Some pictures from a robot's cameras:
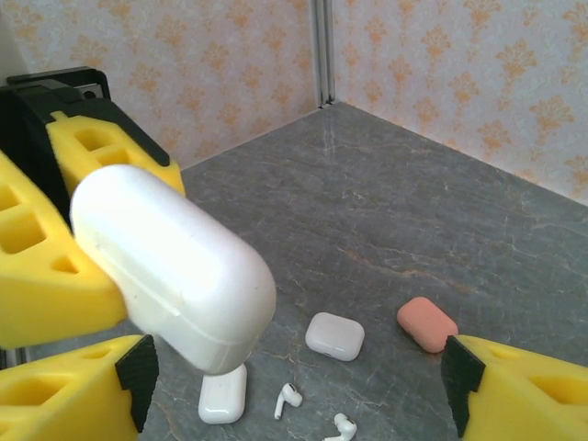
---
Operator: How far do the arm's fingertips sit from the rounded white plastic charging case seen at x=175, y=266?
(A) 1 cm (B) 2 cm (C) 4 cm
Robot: (C) 4 cm
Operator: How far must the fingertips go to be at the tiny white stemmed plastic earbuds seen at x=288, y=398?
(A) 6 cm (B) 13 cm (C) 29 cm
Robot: (C) 29 cm
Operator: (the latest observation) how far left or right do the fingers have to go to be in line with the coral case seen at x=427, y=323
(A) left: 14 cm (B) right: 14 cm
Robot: (B) right: 14 cm
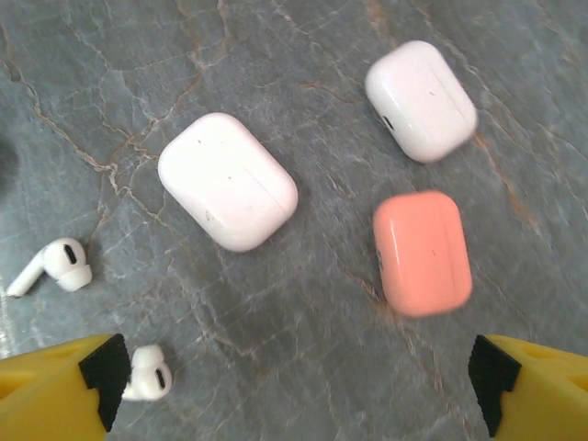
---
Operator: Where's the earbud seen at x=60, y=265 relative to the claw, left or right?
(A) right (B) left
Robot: (B) left
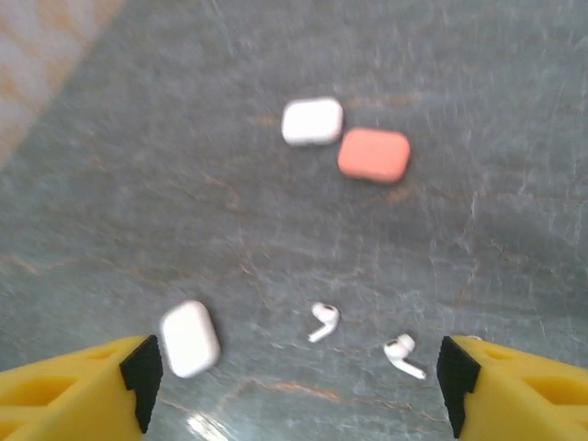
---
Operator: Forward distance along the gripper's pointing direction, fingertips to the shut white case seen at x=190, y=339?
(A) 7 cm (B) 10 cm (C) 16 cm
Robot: (C) 16 cm
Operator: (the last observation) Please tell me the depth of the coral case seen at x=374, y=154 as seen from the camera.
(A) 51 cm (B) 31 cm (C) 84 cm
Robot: (B) 31 cm
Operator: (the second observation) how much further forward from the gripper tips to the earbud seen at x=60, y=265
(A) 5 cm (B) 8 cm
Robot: (A) 5 cm
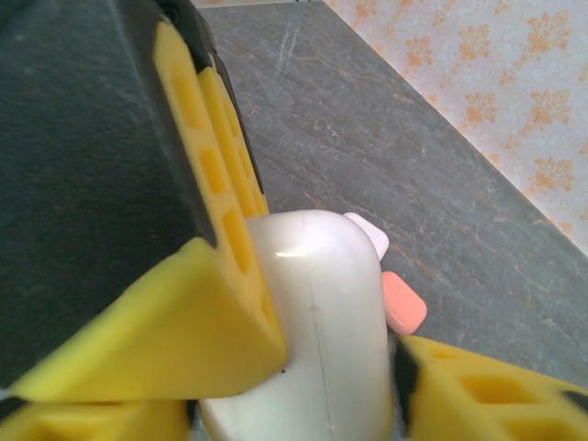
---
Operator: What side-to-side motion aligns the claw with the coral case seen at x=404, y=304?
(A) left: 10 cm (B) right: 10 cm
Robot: (B) right: 10 cm
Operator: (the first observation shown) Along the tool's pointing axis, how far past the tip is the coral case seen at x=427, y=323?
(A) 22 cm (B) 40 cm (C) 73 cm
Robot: (A) 22 cm
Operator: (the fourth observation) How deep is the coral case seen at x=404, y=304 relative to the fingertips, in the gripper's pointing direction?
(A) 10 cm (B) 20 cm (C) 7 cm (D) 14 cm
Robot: (B) 20 cm
